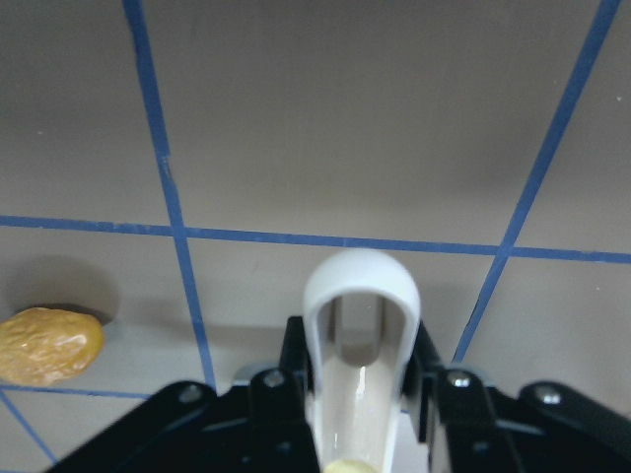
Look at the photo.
Between the spot at (22,260) and the spot at (510,180), the one that comes first in depth is the spot at (510,180).
The 3D distance between the spot at (332,388) and the spot at (345,182) comes to 163mm.
By my estimate, the spot at (268,71) is 252mm from the camera.
The spot at (345,182) sits 294mm from the camera.
From the camera's viewpoint, the farther of the spot at (411,43) and the spot at (332,388) is the spot at (411,43).
